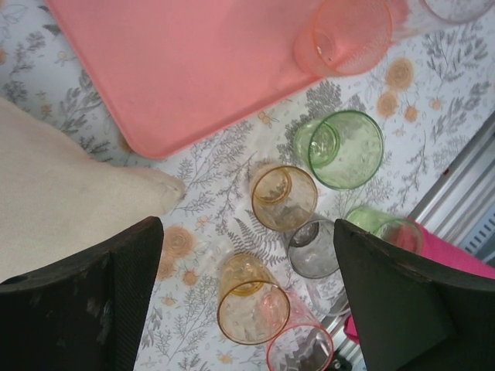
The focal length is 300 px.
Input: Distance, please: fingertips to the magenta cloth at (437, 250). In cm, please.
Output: 38.1 cm
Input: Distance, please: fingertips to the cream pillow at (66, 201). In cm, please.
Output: 18.4 cm
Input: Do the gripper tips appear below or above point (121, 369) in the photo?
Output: above
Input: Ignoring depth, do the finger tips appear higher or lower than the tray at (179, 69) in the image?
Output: lower
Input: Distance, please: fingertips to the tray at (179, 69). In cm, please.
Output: 26.5 cm
